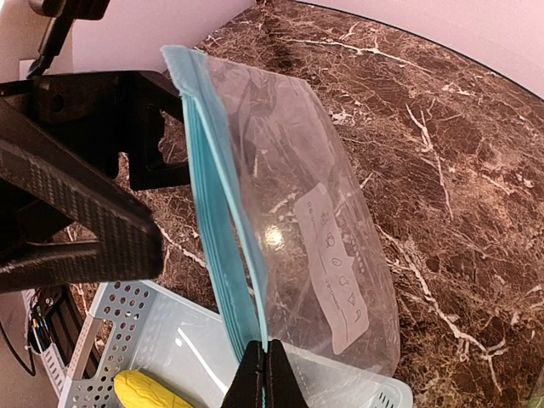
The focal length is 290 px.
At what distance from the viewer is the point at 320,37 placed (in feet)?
1.502

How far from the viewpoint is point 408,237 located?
279 mm

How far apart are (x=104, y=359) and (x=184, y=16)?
652 mm

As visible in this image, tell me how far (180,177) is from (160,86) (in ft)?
0.156

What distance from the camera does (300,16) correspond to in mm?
509

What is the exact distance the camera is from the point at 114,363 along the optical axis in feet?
0.893

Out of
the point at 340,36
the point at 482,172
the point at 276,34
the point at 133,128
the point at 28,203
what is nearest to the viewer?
the point at 28,203

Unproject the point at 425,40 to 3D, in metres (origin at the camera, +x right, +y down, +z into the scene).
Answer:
(0.277, -0.281, 0.392)

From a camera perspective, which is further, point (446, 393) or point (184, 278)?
point (184, 278)

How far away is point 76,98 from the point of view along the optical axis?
0.101m

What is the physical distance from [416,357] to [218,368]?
0.652 ft

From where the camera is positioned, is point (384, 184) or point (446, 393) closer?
point (446, 393)

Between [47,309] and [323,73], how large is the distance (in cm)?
58.3

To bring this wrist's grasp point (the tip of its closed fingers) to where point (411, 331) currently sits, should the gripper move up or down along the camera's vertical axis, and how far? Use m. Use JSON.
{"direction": "down", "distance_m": 0.070}

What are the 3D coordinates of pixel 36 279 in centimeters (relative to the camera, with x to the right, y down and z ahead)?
(-6.5, 2.1, 6.4)

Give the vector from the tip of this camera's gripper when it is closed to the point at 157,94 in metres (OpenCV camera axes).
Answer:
(-0.052, -0.106, 0.036)

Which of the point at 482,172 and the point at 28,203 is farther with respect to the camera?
the point at 482,172

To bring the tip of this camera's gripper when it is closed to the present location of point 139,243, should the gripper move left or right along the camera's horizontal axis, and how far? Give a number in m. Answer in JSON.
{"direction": "left", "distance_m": 0.027}

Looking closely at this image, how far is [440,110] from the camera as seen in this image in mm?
330

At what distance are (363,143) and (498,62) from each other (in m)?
0.305

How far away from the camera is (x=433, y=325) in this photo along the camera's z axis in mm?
233

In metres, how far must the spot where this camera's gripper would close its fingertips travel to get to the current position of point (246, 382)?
0.027

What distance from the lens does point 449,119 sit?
1.050 feet

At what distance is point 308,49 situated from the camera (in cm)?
45.1

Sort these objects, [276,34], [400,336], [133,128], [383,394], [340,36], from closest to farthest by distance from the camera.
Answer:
[133,128]
[383,394]
[400,336]
[340,36]
[276,34]

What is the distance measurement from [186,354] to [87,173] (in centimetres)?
29.1

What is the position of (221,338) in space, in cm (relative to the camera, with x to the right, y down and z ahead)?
(-4.5, 14.2, 28.5)
